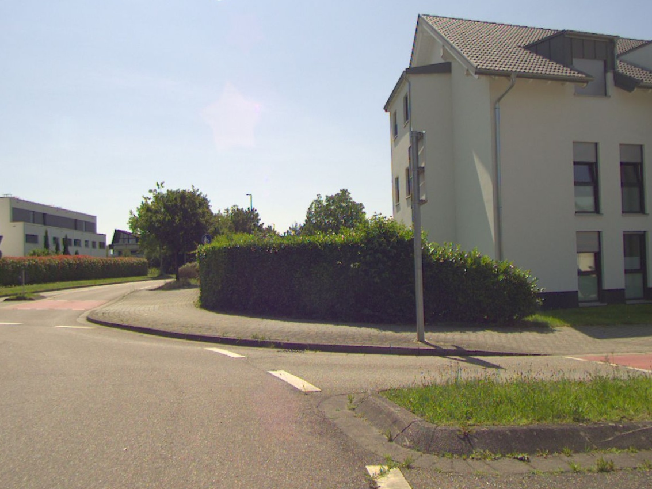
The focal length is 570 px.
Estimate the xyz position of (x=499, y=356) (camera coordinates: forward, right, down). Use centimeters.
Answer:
(965, 284, 178)

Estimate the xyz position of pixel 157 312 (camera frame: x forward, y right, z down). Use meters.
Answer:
(16.21, -4.95, 1.91)

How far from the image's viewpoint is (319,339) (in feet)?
35.2

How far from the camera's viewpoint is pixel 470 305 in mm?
13712

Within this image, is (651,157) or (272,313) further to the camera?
(651,157)

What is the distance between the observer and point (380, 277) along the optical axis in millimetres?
13879

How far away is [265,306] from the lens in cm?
1576

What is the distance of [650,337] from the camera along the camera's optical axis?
40.1 ft

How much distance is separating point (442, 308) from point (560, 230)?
697 centimetres

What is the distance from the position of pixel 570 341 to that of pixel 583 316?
301 cm

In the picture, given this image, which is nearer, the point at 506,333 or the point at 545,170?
the point at 506,333

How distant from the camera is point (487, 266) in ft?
46.0

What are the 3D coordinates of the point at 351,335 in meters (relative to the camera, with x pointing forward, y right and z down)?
(11.13, 0.48, 1.71)

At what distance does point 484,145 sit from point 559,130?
281 centimetres

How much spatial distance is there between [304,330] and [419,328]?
2558 mm

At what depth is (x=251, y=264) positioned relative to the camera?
15872 mm

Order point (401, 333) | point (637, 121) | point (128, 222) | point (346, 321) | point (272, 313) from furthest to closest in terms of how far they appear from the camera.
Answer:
1. point (128, 222)
2. point (637, 121)
3. point (272, 313)
4. point (346, 321)
5. point (401, 333)

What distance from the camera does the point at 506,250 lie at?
1793cm

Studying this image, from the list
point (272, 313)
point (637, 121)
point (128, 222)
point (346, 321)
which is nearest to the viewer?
point (346, 321)

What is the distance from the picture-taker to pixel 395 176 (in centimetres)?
2473

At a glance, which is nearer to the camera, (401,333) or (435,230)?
(401,333)

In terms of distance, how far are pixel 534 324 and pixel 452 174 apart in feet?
29.8

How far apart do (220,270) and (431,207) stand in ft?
29.3
